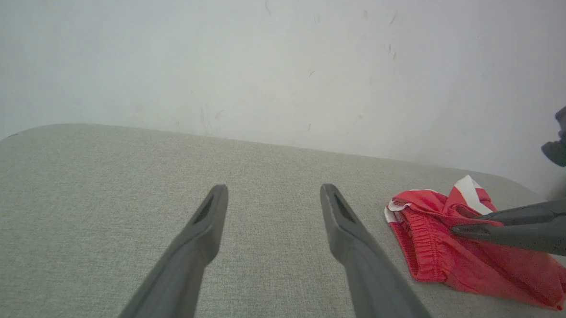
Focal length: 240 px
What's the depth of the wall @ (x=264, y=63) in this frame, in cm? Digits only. 52.5
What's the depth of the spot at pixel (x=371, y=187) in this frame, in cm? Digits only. 35.6
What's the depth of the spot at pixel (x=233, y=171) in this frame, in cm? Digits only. 32.7
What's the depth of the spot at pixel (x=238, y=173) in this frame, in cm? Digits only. 32.4
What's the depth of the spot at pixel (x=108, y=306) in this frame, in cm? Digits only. 15.7
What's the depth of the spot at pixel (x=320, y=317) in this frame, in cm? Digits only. 17.6
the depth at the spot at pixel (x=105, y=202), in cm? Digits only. 23.9
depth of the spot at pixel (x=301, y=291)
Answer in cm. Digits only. 19.0
